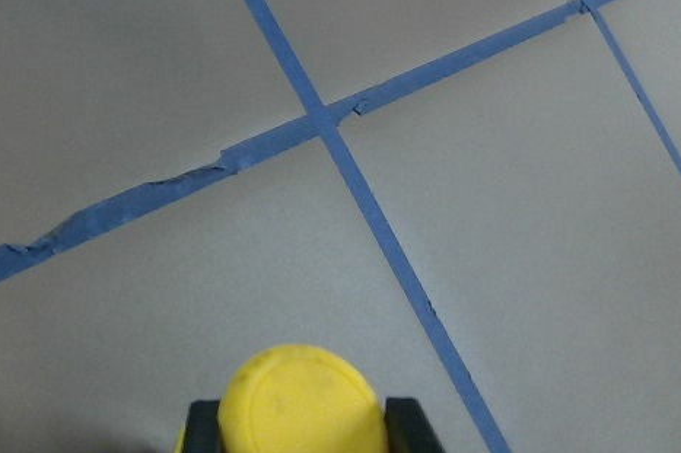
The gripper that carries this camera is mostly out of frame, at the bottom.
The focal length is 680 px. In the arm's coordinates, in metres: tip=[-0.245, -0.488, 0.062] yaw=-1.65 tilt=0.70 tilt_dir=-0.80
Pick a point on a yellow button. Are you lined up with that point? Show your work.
Yellow button: at (304, 437)
Going straight down, the gripper lands at: (302, 440)
Error right in the image ~ -0.010 m
Error up in the image ~ 0.000 m
Image right, in the arm's axes = (cos(yaw), sin(yaw)) = (cos(-1.65), sin(-1.65)) = (-0.079, -0.997)
Image up, in the arm's axes = (-sin(yaw), cos(yaw)) = (0.997, -0.079)
Move = error right * image right + error up * image up = -0.010 * (-0.079, -0.997) + 0.000 * (0.997, -0.079) = (0.001, 0.010) m
Goal = tip + move = (-0.245, -0.488) + (0.001, 0.010) = (-0.244, -0.478) m
Length of the move = sqrt(0.001**2 + 0.010**2) = 0.010 m
Lined up (within 0.02 m)? 0.010 < 0.02, so yes
